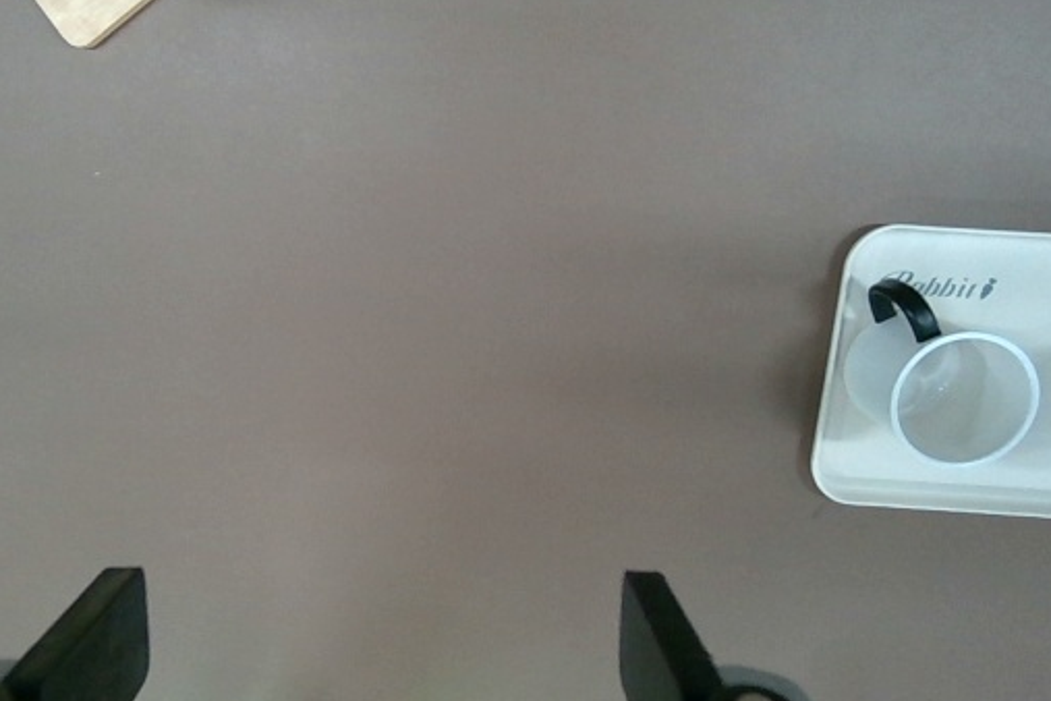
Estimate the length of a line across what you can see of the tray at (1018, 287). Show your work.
True size ≈ 22.2 cm
Edges: (949, 509), (965, 230)
Size in the image = √((965 − 949)² + (509 − 230)²) = 279 px
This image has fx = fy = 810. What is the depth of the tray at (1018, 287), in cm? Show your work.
Distance from the camera = focal length × true size ÷ size in the image = 810 × 22.2 ÷ 279 = 64.5 cm
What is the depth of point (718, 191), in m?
0.593
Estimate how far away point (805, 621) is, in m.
0.664
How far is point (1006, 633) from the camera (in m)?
0.657
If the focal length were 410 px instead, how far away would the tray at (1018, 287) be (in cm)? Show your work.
Distance from the camera = focal length × true size ÷ size in the image = 410 × 22.2 ÷ 279 = 32.6 cm
